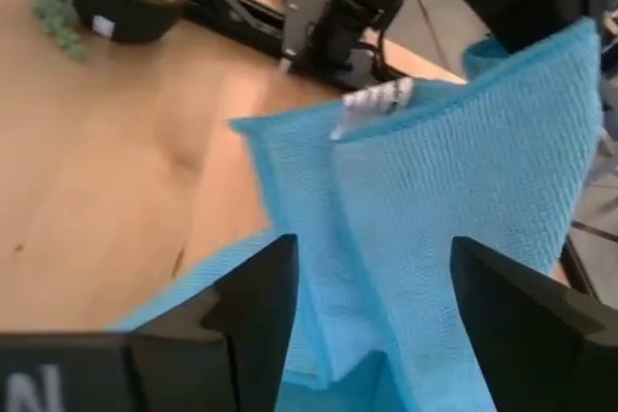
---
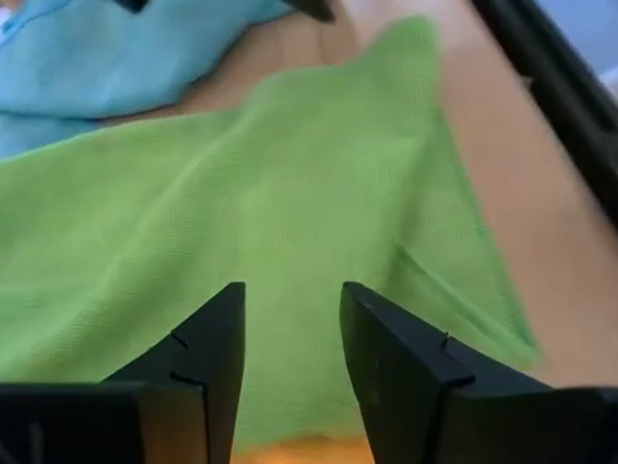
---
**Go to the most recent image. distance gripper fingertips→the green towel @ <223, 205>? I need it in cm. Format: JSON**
{"value_cm": 12.0}

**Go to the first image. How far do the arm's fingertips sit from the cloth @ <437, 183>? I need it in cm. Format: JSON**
{"value_cm": 4.1}

